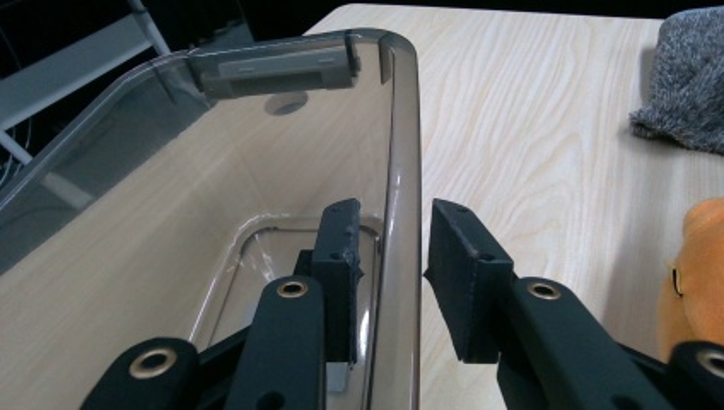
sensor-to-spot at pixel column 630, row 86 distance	32.5 cm
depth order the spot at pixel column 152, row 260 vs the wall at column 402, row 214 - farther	the spot at pixel column 152, row 260
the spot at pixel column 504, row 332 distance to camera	7.2 cm
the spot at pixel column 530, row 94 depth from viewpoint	34.1 cm
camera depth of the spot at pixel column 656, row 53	32.0 cm
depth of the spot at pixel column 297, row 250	26.1 cm
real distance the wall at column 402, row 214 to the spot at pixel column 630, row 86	34.7 cm
